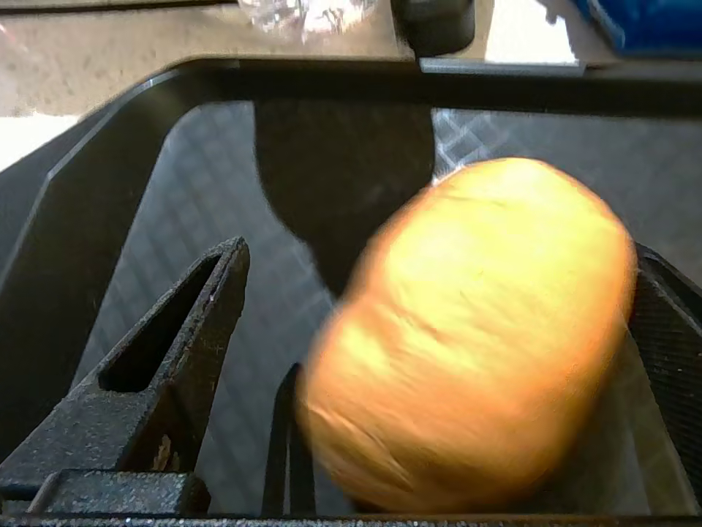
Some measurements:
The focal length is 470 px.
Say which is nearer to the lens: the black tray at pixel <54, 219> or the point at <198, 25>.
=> the black tray at pixel <54, 219>
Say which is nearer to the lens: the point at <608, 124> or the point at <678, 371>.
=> the point at <678, 371>
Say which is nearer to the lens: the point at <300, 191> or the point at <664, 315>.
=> the point at <664, 315>
